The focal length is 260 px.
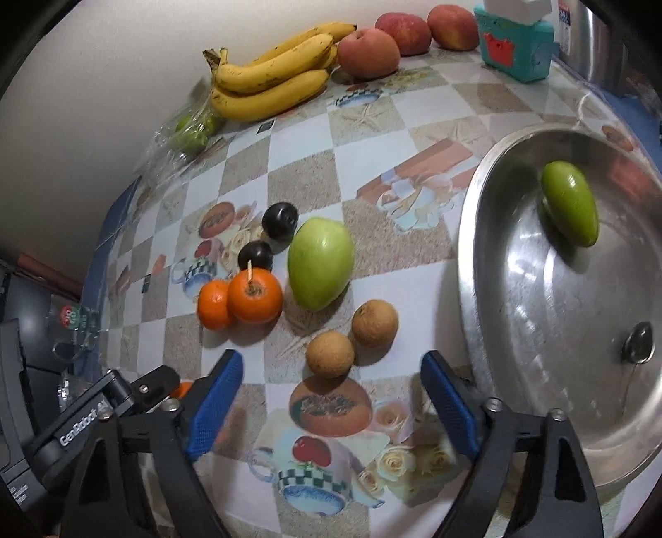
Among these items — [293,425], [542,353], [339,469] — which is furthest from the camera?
[293,425]

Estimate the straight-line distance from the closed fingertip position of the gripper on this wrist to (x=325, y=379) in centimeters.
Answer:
2.5

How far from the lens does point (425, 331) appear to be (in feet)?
0.43

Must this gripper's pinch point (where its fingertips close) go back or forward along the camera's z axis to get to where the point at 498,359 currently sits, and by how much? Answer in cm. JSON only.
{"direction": "back", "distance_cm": 3.4}

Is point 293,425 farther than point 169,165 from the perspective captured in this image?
No

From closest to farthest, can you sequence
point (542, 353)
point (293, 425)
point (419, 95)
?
point (542, 353) → point (293, 425) → point (419, 95)

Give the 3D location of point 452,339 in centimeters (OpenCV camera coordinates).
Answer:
(6.6, 3.0, 12.3)

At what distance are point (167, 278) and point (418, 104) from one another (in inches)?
12.20

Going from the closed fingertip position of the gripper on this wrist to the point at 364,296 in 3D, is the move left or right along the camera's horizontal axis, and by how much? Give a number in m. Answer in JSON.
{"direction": "right", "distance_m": 0.020}

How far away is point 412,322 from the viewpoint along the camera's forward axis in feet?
0.44

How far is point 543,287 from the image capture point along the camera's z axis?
0.353 feet

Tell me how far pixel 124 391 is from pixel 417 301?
15.7cm

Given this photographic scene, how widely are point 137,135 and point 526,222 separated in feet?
2.10

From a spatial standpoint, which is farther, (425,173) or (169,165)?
(169,165)

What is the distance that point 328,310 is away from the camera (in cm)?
15.7

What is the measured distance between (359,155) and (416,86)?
0.382ft

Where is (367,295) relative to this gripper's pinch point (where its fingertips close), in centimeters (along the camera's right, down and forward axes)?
(2.1, -3.0, 2.0)

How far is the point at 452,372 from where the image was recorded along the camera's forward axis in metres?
0.09

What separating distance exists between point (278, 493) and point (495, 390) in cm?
14.9

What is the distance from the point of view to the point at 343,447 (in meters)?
0.12

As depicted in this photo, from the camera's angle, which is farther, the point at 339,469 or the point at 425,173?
the point at 425,173

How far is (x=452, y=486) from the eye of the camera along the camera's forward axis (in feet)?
0.31

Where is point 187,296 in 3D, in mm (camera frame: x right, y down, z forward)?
(-136, 12, 215)

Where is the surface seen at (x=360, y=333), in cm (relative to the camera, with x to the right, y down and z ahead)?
(1.6, 2.5, 12.6)

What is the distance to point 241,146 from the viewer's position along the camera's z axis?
257 mm

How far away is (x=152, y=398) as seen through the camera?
0.343ft

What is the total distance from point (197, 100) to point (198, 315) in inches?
16.07
